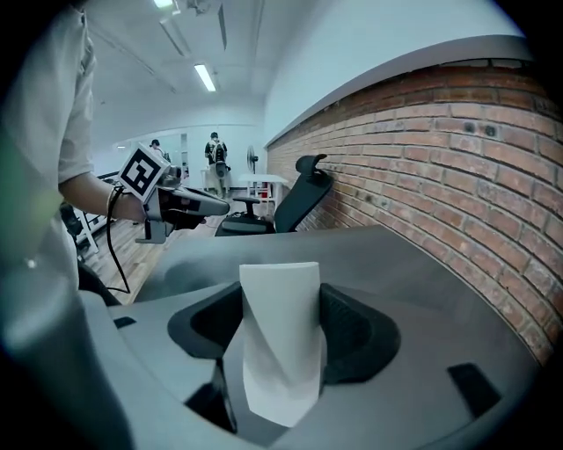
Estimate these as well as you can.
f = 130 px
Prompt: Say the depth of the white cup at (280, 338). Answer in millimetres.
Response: It's about 75 mm away.

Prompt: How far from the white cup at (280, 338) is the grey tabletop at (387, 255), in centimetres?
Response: They're about 39.9 cm apart.

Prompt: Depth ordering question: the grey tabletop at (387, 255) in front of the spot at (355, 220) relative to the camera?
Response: yes

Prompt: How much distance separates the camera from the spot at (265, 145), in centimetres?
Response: Somewhere near 338.4 cm.

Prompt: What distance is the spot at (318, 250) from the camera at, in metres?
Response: The depth is 0.340 m.

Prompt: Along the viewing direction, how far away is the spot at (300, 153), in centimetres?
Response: About 143.8 cm.

